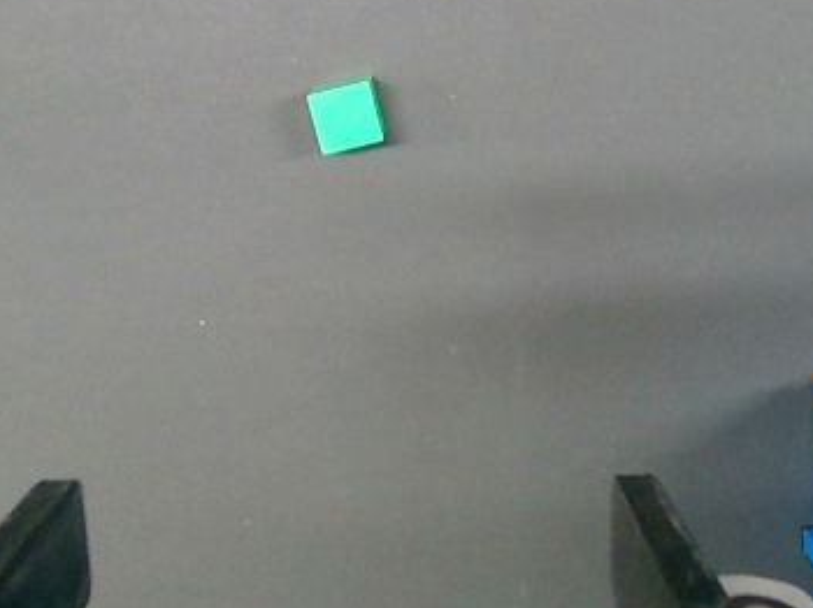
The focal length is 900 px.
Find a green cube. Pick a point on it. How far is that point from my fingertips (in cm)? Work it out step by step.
Where the fingertips would meet: pixel (352, 538), depth: about 16.4 cm
Green cube: pixel (342, 107), depth: about 51.3 cm
Forward = object depth - fingertip depth = 51.3 - 16.4 = 34.9 cm
Right of the fingertips: about -2.7 cm
Down from the fingertips: about -11.3 cm
Straight-line distance = sqrt(forward^2 + right^2 + down^2) = sqrt(34.9^2 + (-2.7)^2 + (-11.3)^2) = 36.8 cm
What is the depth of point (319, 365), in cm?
57.6
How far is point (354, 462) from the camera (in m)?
0.592
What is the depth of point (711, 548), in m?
0.607
